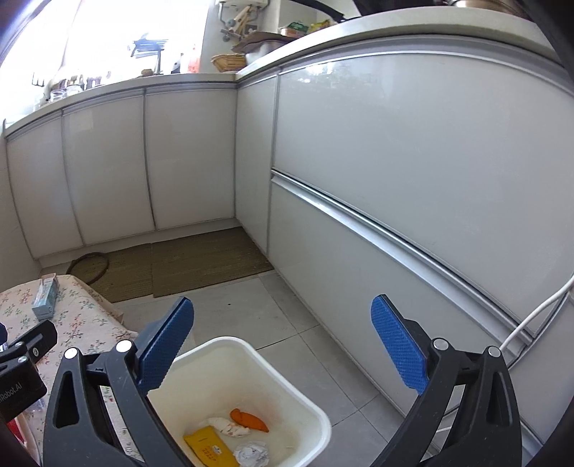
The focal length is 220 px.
Query: whats closer to the camera pixel 323,397 or pixel 385,290
Result: Pixel 385,290
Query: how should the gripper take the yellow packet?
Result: Pinch it gently by an edge
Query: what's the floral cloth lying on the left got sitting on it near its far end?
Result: A small blue-grey box or packet
Query: Between pixel 168,85 and the orange scrap located at 249,419, what's the distance? Round it.
Result: Approx. 1.11 m
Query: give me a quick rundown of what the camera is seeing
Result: It's a kitchen with pale glossy cabinets, a curved counter and a grey tiled floor. Two blue gripper fingers reach over a white tub with a few small items in it. A table with a floral cover is on the left, and brown mats lie on the floor by the far cabinets.
